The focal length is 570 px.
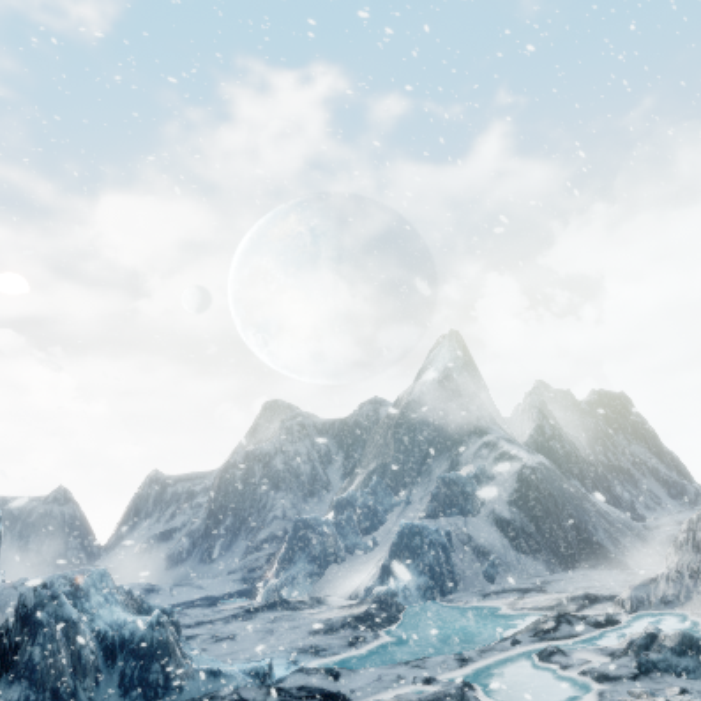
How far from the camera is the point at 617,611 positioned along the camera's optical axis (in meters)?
30.4

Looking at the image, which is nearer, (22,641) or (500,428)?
(22,641)

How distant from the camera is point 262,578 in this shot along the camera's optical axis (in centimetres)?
6414

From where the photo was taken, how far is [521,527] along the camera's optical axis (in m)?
52.7

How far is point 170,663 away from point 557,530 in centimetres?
3963

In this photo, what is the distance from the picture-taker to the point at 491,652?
81.1ft

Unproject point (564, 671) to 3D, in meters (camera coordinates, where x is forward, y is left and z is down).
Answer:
(20.63, -7.95, 11.83)

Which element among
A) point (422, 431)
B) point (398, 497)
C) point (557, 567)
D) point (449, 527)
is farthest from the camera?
point (422, 431)

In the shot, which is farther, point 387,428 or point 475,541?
point 387,428

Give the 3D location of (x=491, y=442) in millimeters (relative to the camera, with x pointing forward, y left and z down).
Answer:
(66910, -17380, 11365)

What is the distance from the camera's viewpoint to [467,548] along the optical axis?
51.5 m

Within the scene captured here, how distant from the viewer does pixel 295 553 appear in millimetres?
59719

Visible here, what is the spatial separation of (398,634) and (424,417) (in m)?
45.8

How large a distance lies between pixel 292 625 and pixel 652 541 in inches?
1637

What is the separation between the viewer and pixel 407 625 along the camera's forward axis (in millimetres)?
36378

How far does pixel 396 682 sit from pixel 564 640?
8.72m

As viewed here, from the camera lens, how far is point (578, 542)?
168ft

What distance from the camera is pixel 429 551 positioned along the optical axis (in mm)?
48999

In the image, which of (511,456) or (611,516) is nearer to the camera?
(611,516)

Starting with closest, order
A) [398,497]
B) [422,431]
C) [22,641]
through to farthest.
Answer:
[22,641]
[398,497]
[422,431]

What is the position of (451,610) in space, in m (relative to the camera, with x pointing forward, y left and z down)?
(39.97, -7.35, 18.28)

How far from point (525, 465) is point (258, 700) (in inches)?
1775

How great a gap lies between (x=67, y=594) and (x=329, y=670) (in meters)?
10.7
